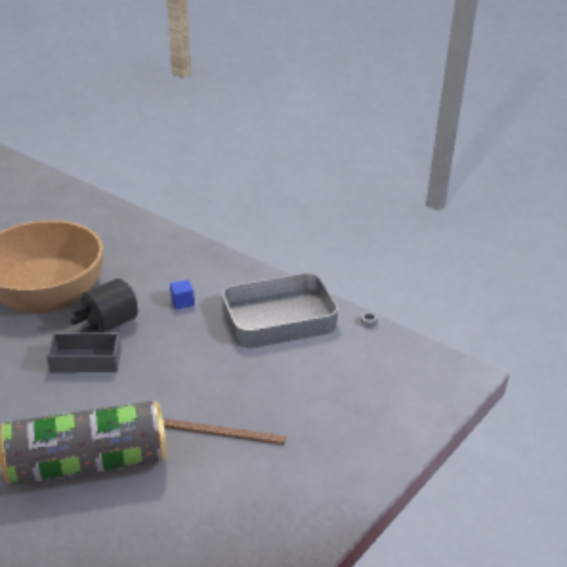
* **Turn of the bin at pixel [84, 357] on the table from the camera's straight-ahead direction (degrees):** 87
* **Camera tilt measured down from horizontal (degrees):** 35
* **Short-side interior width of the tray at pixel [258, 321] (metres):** 0.076
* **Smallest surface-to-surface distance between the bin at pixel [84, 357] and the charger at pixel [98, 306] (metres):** 0.009
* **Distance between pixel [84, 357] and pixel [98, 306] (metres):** 0.060
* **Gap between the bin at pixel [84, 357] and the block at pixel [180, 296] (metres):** 0.082
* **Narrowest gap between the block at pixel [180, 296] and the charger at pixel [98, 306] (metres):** 0.042
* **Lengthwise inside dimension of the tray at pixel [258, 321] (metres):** 0.105
